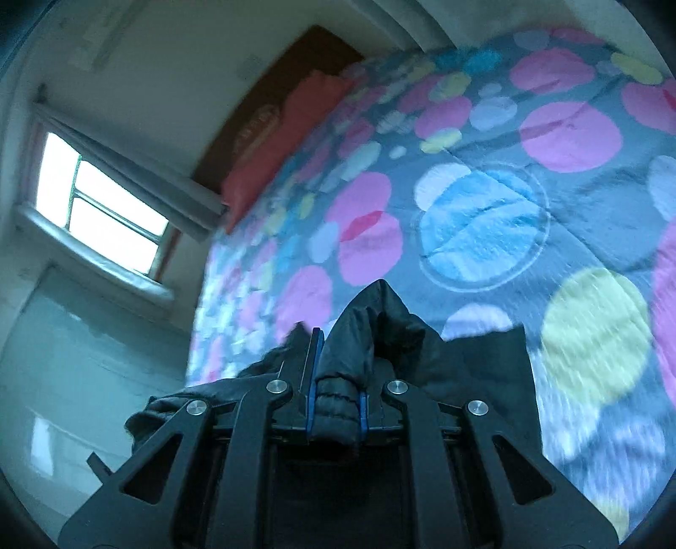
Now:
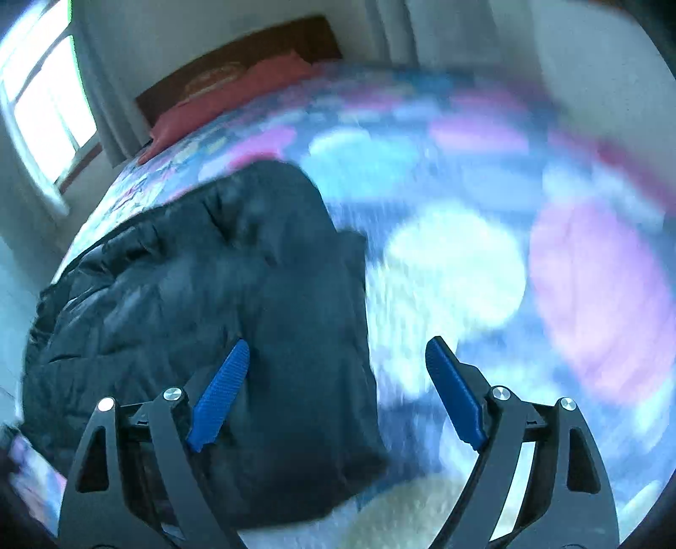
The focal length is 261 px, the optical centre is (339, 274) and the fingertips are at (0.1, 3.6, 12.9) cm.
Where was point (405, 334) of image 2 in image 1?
[565, 408]
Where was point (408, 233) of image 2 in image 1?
[557, 306]
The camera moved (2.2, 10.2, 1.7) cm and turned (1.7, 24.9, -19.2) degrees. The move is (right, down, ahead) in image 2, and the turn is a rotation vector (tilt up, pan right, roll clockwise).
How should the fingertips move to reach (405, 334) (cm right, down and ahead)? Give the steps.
In image 1: (565, 408)
Lens distortion: too large to triangulate
Depth ≈ 13.9 cm
Right of the camera ≈ 3.7 cm
Down from the camera ≈ 3.4 cm
Offset = (right, down, depth) - fingertips = (3.7, 3.4, 13.9) - (0.1, 3.6, 12.9) = (3.6, -0.2, 1.0) cm
If I closed now, would that point be between the fingertips? maybe
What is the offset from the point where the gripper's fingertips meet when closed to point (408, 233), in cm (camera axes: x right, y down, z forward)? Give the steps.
In image 1: (557, 306)
Lens distortion: too large to triangulate
Depth ≈ 18.1 cm
Right of the camera ≈ 5.0 cm
Down from the camera ≈ -2.9 cm
Offset = (right, down, depth) - fingertips = (5.0, -2.9, 18.1) - (0.1, 3.6, 12.9) = (4.9, -6.5, 5.2) cm
If I closed now, would that point be between the fingertips? no
